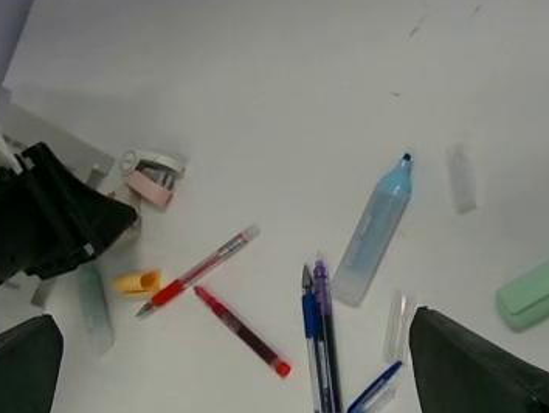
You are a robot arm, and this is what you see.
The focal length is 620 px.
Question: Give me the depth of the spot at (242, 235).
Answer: Somewhere near 0.472 m.

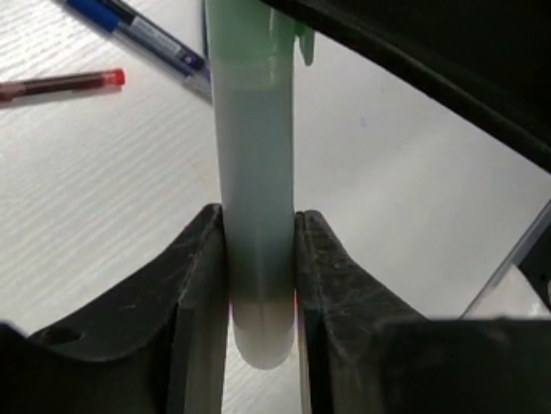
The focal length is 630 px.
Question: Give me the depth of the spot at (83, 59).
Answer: Somewhere near 0.328 m.

